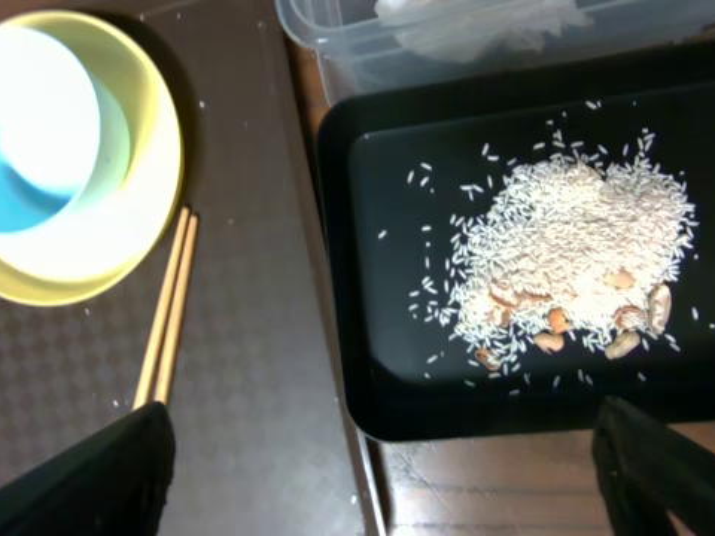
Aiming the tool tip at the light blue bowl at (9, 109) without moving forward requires 24 cm left and 3 cm up.
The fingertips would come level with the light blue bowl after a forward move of 25 cm.
